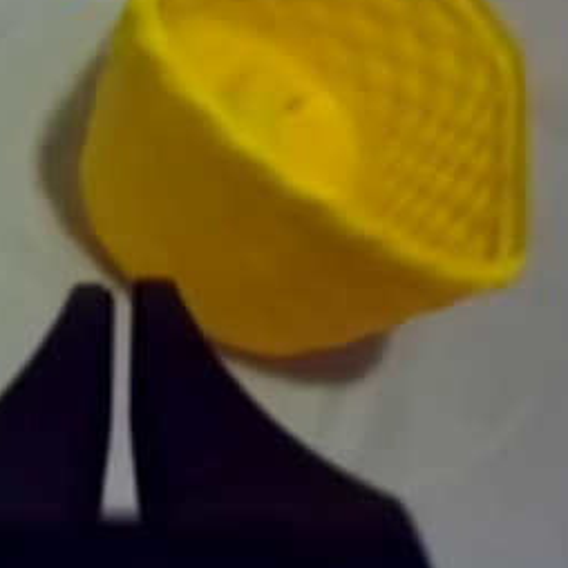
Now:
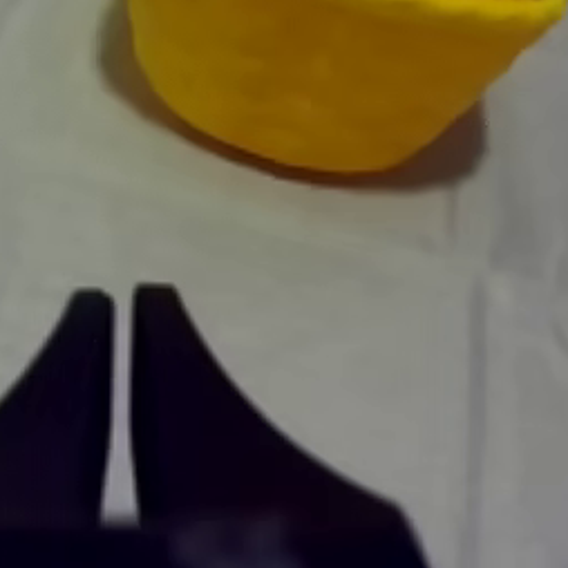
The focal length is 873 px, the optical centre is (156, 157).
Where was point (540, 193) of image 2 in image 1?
[425, 413]
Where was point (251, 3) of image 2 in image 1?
[212, 180]
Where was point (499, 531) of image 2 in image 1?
out of view
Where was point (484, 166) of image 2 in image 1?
[372, 376]
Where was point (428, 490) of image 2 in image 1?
out of view
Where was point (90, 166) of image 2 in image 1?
out of view
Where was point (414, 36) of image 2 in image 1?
[362, 265]
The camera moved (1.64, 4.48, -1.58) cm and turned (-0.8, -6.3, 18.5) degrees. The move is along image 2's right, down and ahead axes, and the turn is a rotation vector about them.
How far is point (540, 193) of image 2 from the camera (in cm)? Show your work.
Same point in image 1: (425, 413)
Lens distortion: too large to triangulate
Estimated depth ≈ 37.9 cm
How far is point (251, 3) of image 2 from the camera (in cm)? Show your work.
Same point in image 1: (212, 180)
Lens distortion: small
Without the rotation = (212, 180) rotated by (0.8, 6.3, -18.5) degrees = (310, 134)
Disparity in y = 134 − 3 = 131 px
Pixels from centre = 134 − 157 = -23 px
Depth = (focal length × move down − pixels from centre × move ahead) / disparity = (873 × 4.48 − (-23) × (-1.58)) / 131 = (3911.04 − 36.34) / 131 = 3874.7 / 131 = 29.6 cm
